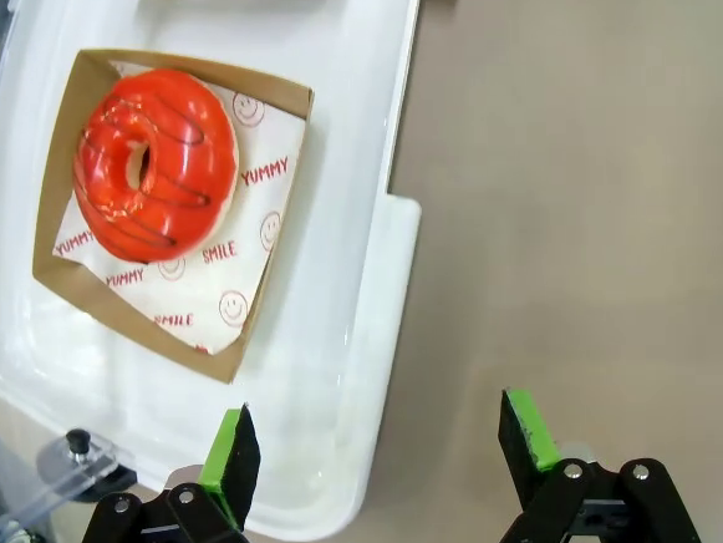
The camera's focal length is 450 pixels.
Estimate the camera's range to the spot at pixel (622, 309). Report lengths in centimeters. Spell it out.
Nineteen centimetres
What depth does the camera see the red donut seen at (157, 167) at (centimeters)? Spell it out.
Eighteen centimetres
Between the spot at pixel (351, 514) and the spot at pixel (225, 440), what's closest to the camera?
The spot at pixel (225, 440)
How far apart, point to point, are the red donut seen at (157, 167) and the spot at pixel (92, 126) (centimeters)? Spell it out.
Five centimetres
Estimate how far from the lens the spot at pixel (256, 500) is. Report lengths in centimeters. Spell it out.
Twenty-two centimetres
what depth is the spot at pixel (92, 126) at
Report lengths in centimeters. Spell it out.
Eighteen centimetres
